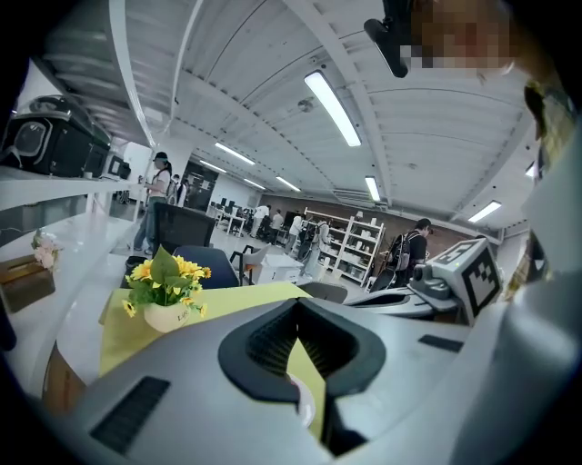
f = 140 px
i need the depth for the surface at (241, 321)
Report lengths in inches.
2.6 inches.
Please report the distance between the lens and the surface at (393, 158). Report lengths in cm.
209.0 centimeters.
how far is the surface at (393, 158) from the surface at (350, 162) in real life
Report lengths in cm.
97.0 centimeters.
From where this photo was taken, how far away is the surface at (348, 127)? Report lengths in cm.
146.6 centimeters.
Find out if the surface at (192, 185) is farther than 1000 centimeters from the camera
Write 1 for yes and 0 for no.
0
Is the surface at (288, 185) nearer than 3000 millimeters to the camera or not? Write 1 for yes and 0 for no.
0
